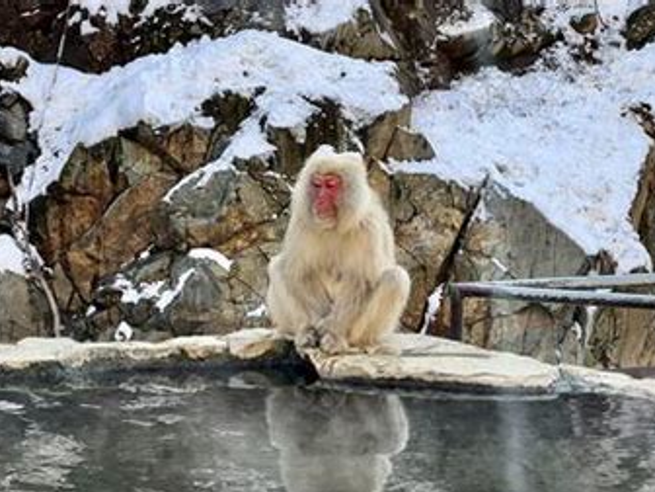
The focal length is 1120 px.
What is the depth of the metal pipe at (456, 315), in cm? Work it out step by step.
Opposite edges: (456, 284), (457, 340)
True size ≈ 27.0 cm
Apparent size = √((457 - 456)² + (340 - 284)²) = 56 px
Distance from the camera = focal length × true size / apparent size = 1120 × 27.0 / 56 = 540.0 cm
